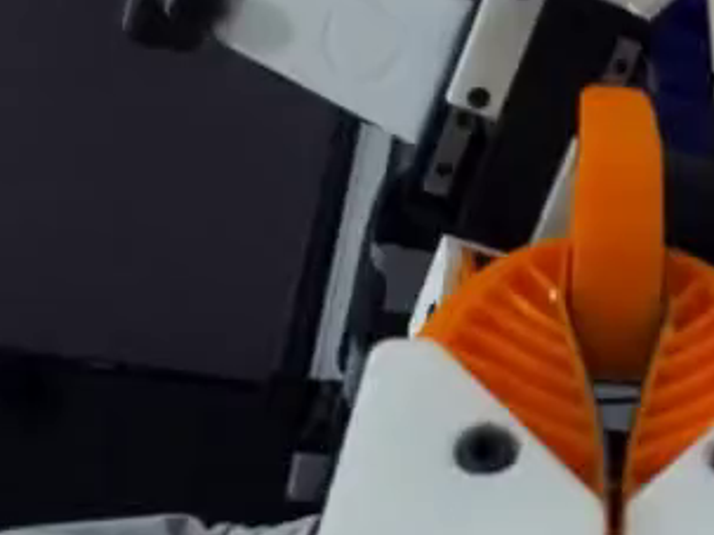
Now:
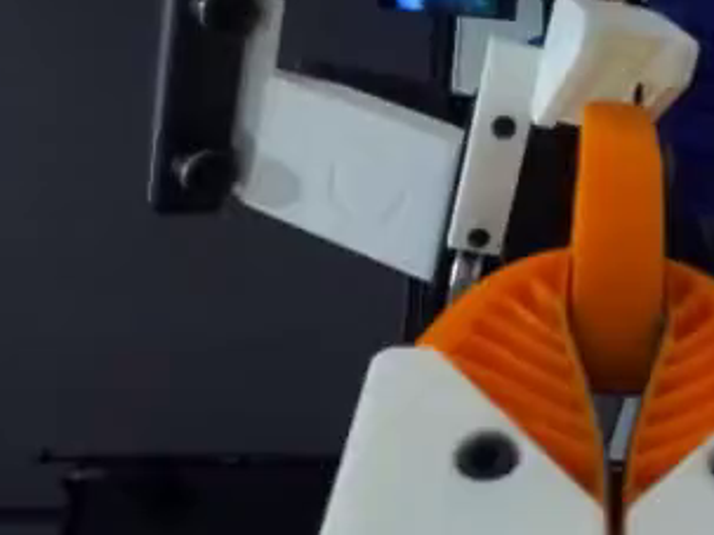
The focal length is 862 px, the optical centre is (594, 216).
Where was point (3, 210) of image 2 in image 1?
out of view
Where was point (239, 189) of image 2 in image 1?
[221, 28]
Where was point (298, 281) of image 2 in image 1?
[198, 194]
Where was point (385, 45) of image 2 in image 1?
out of view
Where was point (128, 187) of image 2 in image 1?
[22, 70]
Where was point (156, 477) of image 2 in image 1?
[21, 377]
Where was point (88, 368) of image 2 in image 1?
out of view
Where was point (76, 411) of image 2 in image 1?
out of view
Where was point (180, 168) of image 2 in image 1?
out of view
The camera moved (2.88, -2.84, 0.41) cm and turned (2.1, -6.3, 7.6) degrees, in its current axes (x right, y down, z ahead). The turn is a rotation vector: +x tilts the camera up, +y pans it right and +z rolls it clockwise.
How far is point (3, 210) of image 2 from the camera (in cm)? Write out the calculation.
Match in image 1: out of view, so can't triangulate
Estimated depth: about 223.2 cm
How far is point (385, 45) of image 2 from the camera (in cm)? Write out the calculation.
Match in image 1: out of view, so can't triangulate
Estimated depth: about 259.9 cm
